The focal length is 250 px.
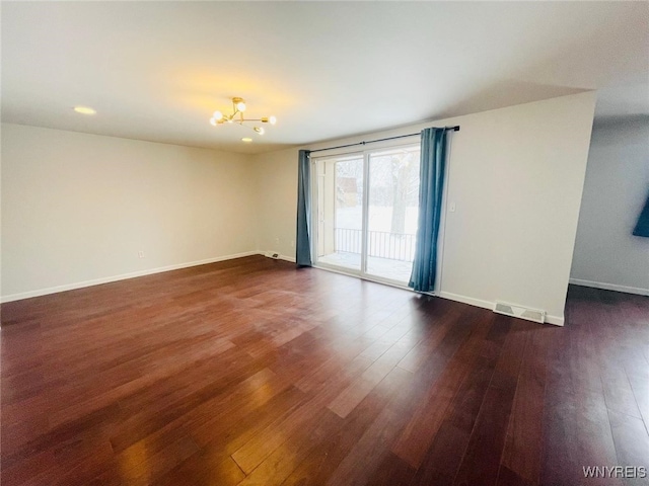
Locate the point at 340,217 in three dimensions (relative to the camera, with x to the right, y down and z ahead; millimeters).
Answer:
(383, -630, 6137)

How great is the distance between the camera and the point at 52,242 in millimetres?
3689

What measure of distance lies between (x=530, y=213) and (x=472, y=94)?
1450 mm

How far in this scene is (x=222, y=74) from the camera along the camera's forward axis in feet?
6.77

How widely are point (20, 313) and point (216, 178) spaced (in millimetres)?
3575

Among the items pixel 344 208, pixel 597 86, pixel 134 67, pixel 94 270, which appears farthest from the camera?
pixel 344 208

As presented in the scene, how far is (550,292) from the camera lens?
279 cm

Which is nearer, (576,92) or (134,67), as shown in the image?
(134,67)

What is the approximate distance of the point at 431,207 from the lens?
3.43m

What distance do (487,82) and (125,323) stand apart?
4387 millimetres

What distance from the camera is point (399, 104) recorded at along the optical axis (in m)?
2.78

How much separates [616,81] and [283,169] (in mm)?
4776

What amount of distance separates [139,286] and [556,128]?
586 centimetres

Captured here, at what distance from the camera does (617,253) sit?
3855 millimetres

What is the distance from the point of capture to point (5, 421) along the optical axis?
157cm

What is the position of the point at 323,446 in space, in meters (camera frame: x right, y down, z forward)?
(0.00, 1.14, 1.41)

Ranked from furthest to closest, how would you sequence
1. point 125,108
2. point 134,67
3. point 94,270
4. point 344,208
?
point 344,208 → point 94,270 → point 125,108 → point 134,67

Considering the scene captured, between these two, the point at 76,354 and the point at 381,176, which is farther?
the point at 381,176

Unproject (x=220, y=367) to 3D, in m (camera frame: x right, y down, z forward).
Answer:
(-0.87, 1.03, 2.10)

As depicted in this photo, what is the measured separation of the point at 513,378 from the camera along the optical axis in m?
1.96

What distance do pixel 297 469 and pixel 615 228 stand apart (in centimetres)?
544

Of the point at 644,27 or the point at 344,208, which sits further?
the point at 344,208

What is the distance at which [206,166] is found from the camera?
208 inches
